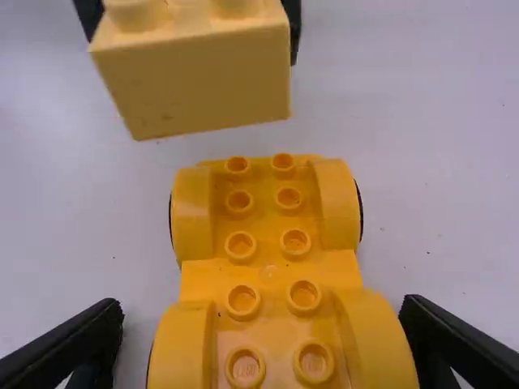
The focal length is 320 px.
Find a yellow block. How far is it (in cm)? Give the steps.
Location: (186, 66)
Endpoints: (99, 70), (289, 70)
Size in pixels = 289 − 99 = 190 px
Actual size ≈ 3.2 cm
Distance from the camera = focal length × actual size ÷ size in pixels = 320 × 3.2 ÷ 190 = 5.4 cm
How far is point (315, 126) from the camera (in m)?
0.164
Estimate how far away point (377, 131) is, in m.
0.161
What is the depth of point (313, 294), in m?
0.078
